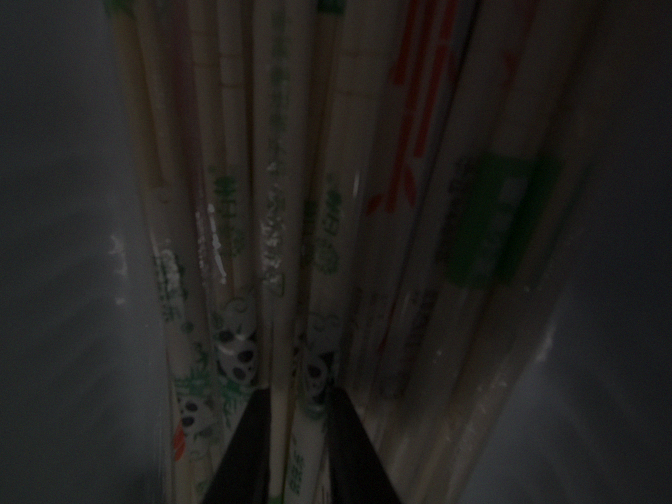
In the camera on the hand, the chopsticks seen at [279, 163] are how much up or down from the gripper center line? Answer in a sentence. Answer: In the end effector frame, the vertical misalignment between the approach axis and the chopsticks seen at [279, 163] is 6.5 centimetres up.
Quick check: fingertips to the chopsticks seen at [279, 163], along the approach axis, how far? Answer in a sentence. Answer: Along where the gripper points, the separation between its tips and the chopsticks seen at [279, 163] is 0.7 centimetres.
